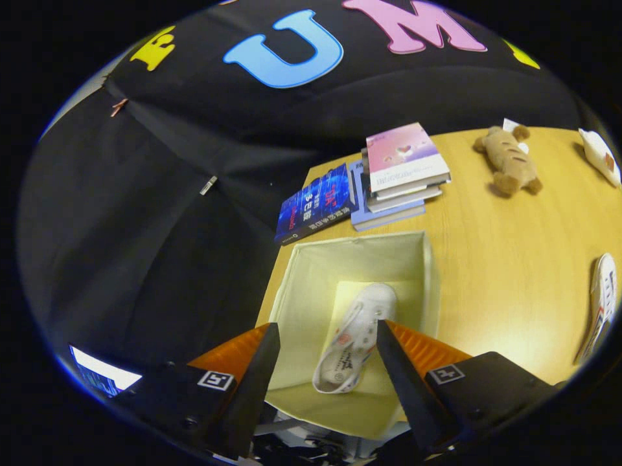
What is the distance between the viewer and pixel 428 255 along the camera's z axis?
0.198 m

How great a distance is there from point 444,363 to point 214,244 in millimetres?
948

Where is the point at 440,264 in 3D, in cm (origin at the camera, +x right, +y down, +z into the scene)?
(23.0, 6.3, 32.6)

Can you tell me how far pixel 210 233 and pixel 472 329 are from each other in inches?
38.03

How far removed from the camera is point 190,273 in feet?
2.536

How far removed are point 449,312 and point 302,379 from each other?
0.282 metres

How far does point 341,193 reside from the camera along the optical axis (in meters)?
0.496

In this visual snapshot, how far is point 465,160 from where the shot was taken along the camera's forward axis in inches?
15.61

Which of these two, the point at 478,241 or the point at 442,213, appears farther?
the point at 442,213

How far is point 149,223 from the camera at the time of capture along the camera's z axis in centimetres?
67.8

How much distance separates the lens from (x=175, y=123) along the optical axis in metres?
0.664

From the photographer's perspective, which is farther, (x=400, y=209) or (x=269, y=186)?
(x=269, y=186)

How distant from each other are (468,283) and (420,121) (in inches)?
22.08

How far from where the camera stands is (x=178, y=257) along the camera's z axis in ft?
2.461

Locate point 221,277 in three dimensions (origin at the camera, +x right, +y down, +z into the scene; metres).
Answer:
(-0.399, 0.224, 0.867)

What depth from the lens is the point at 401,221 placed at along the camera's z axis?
0.427 metres

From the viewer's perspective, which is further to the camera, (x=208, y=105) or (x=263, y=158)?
(x=263, y=158)

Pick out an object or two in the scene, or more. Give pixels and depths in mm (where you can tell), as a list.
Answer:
- plush toy (510,165)
- open storage box (303,284): 321 mm
